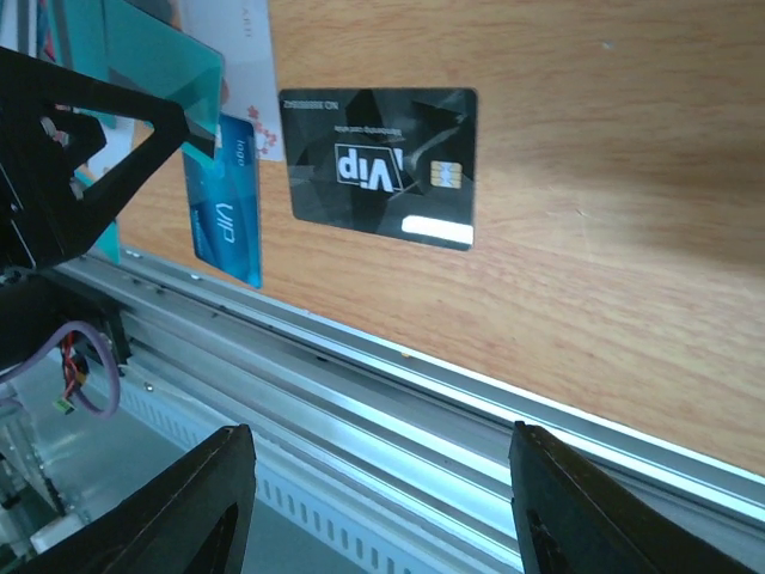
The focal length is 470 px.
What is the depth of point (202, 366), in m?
0.310
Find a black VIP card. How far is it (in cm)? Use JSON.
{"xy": [380, 160], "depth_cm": 17.2}
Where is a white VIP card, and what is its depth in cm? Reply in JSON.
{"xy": [232, 26], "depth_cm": 18.7}
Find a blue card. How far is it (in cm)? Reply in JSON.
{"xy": [221, 190], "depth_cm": 23.0}
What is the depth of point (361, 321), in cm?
21.0
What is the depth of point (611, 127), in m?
0.126
